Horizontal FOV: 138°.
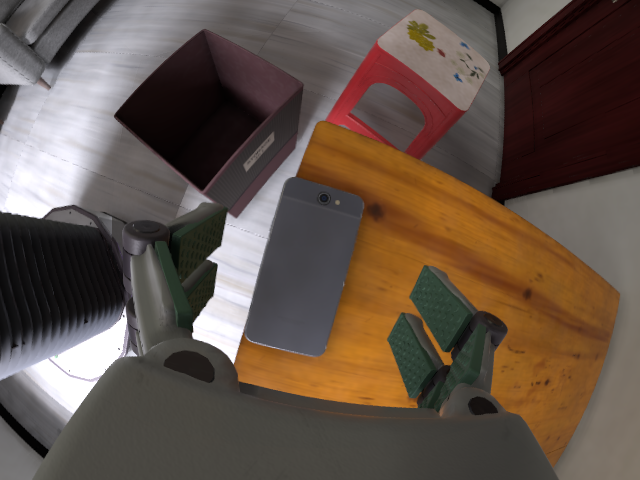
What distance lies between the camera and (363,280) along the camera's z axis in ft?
0.812

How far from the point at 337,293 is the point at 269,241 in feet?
0.251

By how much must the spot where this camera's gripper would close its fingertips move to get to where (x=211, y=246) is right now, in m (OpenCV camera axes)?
(-0.046, -0.020, -0.017)

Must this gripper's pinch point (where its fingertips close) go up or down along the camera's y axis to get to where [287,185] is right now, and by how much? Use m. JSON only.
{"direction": "up", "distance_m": 0.072}

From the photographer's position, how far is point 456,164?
1029 mm

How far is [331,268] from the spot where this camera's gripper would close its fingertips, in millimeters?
110

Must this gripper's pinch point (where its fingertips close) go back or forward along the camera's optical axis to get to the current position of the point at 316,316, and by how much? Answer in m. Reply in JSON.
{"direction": "forward", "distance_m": 0.106}

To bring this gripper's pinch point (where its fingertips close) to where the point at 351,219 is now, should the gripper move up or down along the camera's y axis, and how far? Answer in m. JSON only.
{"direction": "up", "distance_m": 0.042}

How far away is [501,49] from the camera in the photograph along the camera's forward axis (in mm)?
1106

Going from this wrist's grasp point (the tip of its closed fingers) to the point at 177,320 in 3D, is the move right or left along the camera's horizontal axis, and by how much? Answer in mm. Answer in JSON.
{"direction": "left", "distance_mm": 26}

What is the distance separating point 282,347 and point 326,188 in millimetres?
151

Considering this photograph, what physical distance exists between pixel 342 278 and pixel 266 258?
0.070m

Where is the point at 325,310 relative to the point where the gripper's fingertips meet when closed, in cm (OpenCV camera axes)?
(0.7, 4.1, 10.7)

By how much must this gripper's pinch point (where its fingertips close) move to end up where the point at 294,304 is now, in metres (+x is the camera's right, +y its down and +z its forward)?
(-0.021, 0.034, 0.104)

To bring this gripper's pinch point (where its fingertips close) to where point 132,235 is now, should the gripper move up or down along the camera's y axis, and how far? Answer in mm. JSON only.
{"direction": "up", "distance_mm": 24}

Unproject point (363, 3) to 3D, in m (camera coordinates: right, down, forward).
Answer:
(0.238, -1.292, 1.030)

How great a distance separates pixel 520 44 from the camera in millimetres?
902

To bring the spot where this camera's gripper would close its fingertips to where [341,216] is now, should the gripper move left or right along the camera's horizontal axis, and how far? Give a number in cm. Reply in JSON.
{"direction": "right", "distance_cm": 2.1}

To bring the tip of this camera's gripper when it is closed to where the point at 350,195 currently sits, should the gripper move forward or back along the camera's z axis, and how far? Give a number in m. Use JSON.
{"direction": "forward", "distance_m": 0.115}

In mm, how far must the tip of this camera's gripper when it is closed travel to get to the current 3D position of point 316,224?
116
